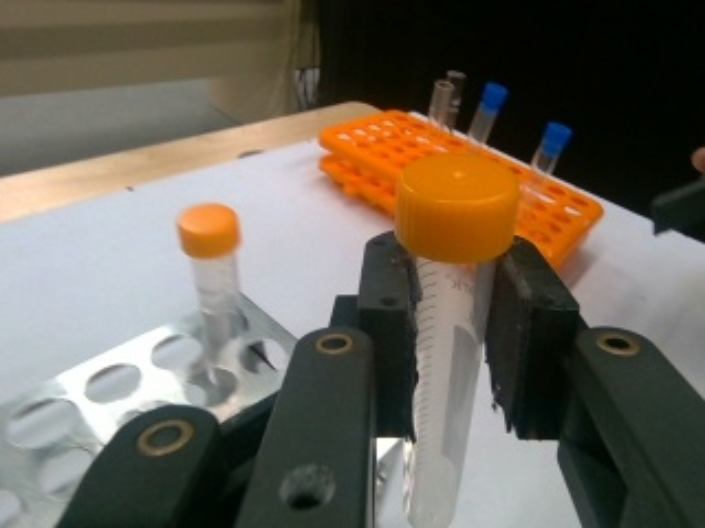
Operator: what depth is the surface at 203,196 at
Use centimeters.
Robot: 42.2 centimeters
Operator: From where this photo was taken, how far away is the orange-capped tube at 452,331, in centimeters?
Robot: 9.1 centimeters
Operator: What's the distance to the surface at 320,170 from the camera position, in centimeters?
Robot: 48.4 centimeters
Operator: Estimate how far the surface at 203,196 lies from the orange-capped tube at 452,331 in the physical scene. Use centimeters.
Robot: 36.8 centimeters
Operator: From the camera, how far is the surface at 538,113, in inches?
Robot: 44.1 inches
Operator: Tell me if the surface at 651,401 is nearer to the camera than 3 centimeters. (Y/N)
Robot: N
